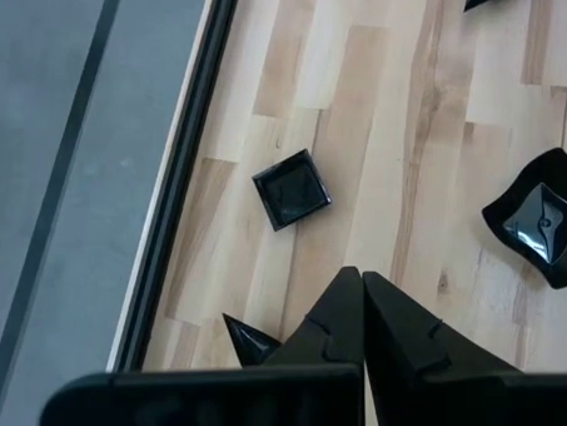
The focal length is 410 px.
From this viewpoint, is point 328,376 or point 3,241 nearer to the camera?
point 328,376

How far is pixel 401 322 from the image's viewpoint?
0.238 ft

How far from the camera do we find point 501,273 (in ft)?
1.093

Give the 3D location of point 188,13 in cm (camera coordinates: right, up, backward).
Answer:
(-36.0, 76.8, -160.6)

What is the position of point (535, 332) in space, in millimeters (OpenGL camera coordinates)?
(211, -101, -316)

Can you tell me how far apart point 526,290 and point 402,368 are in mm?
322

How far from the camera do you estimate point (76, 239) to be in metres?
1.577

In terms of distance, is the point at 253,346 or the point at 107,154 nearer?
the point at 253,346

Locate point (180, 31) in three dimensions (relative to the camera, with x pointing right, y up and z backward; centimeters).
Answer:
(-38.6, 69.2, -160.1)

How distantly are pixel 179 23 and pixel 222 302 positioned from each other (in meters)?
1.489

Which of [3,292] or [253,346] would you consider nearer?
[253,346]

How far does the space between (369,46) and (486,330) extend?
0.298m

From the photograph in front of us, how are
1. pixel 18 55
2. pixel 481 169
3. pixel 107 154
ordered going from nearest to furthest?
pixel 481 169
pixel 107 154
pixel 18 55

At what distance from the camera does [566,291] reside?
0.314 m

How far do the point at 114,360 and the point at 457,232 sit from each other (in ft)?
1.177

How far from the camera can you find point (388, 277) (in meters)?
0.365

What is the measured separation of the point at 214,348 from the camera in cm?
40.7

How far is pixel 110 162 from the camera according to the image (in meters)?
1.590

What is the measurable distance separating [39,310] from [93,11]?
121.0 cm

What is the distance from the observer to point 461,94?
37.3 centimetres

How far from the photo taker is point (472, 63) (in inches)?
14.76

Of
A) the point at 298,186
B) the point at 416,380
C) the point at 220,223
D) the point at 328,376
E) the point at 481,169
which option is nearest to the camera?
the point at 328,376

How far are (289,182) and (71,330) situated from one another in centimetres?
141.1
